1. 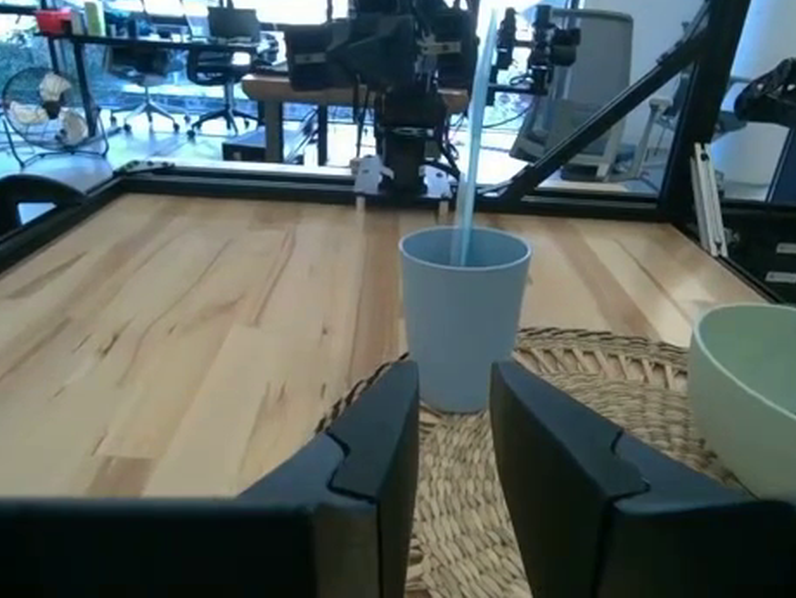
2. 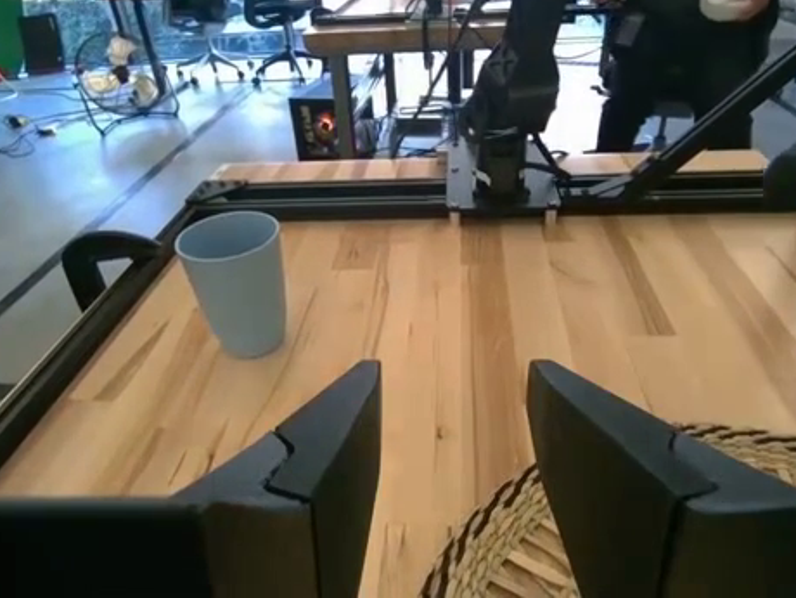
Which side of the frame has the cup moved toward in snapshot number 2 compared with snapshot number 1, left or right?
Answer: Left
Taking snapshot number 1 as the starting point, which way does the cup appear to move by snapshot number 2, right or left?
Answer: Left
